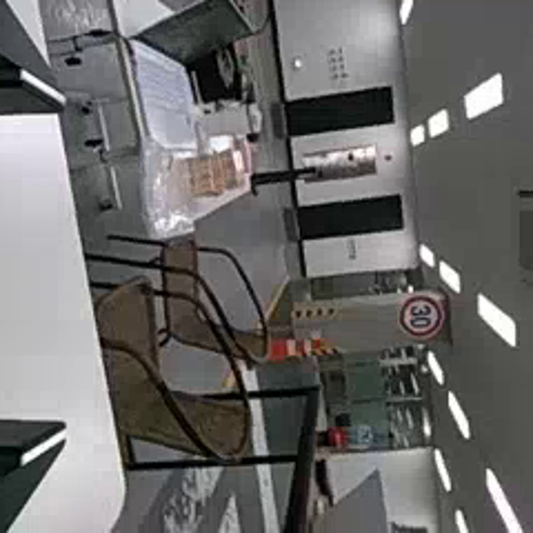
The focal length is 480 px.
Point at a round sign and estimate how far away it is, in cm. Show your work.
Position in the image: (423, 312)
Endpoints: (400, 316), (445, 316)
Size in the image = 445 - 400 = 45 px
Actual size ≈ 44.4 cm
Depth = focal length · actual size / size in the image = 480 · 44.4 / 45 = 473.6 cm
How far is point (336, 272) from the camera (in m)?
10.446
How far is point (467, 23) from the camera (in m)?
5.445
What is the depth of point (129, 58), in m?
1.050
